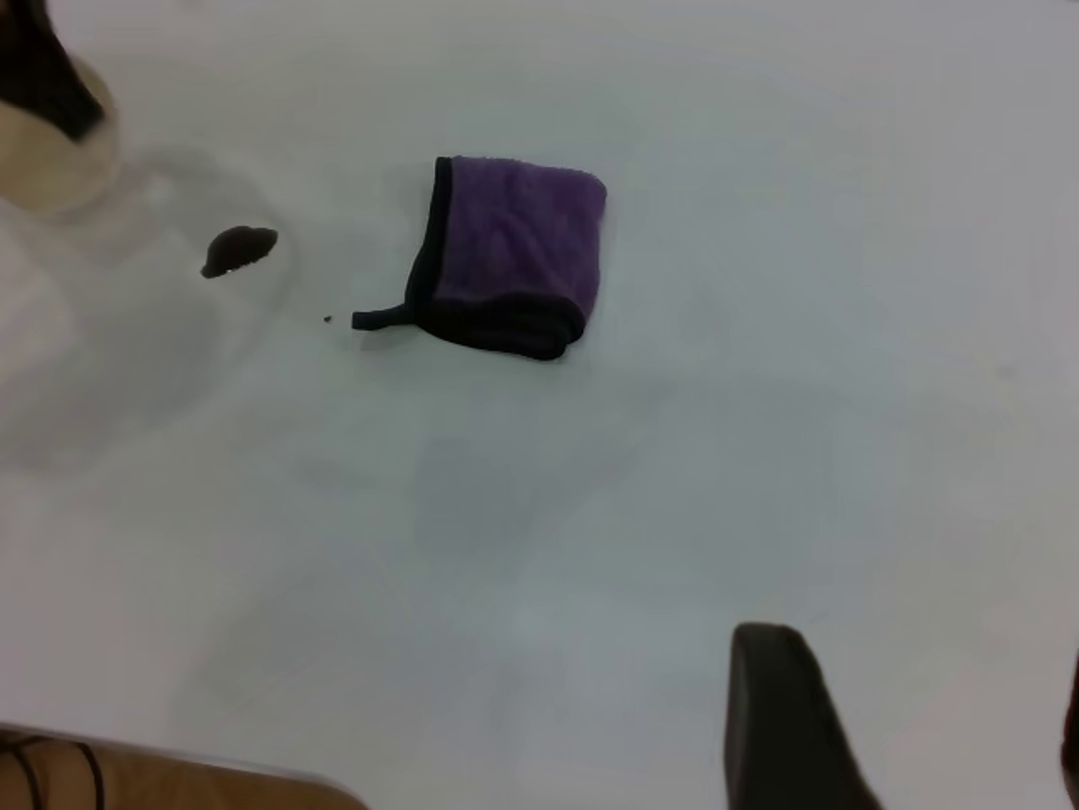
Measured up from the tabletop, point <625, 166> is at 0.0 centimeters.
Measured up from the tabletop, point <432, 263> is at 2.0 centimeters.
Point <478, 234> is 1.9 centimeters above the tabletop.
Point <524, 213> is 2.0 centimeters above the tabletop.
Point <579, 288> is 1.8 centimeters above the tabletop.
